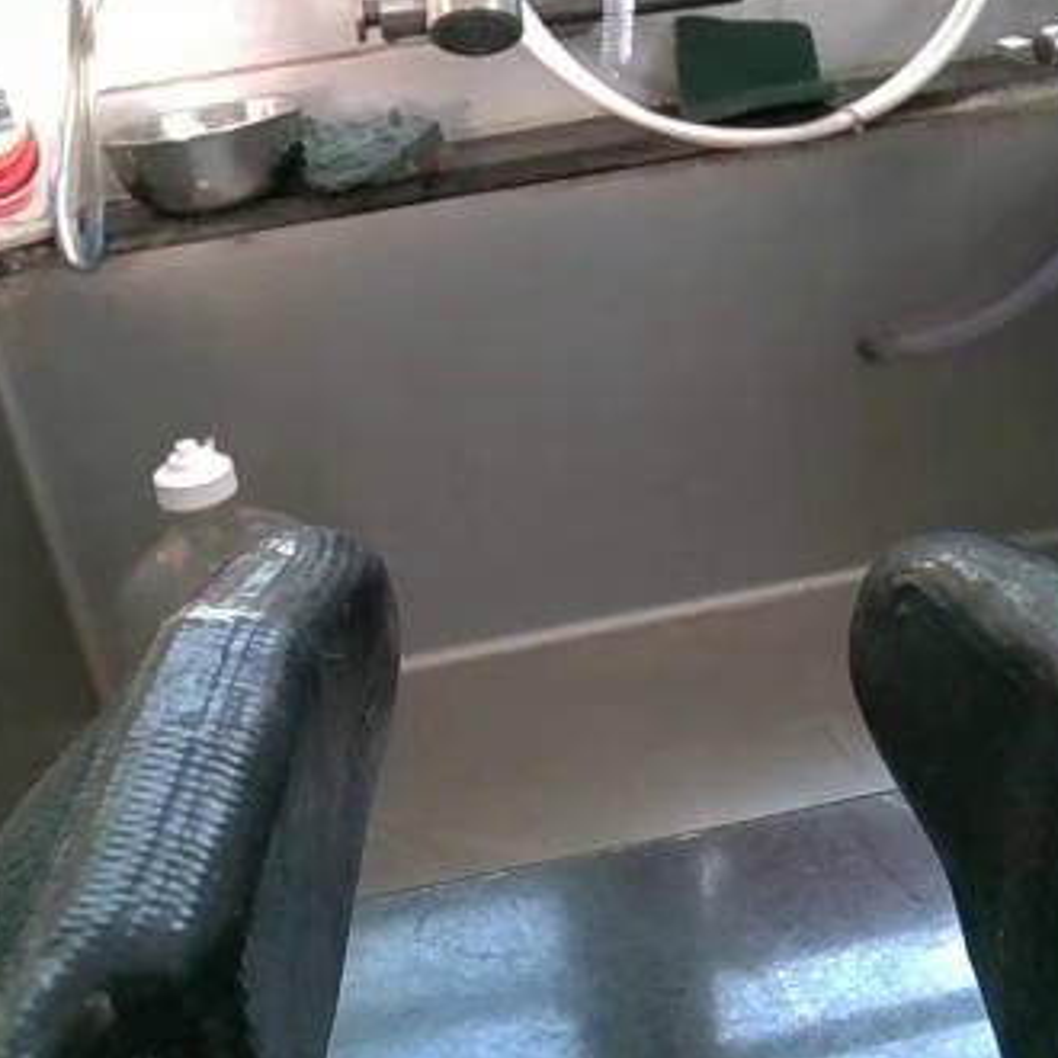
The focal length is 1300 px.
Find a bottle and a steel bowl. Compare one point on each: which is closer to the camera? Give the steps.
Bottle: at (197, 485), depth ≈ 45.3 cm
Steel bowl: at (216, 155), depth ≈ 50.6 cm
Depths: 45.3 < 50.6
Closer: bottle
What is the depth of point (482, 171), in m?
0.535
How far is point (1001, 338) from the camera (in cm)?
58.4
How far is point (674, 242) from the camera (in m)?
0.545
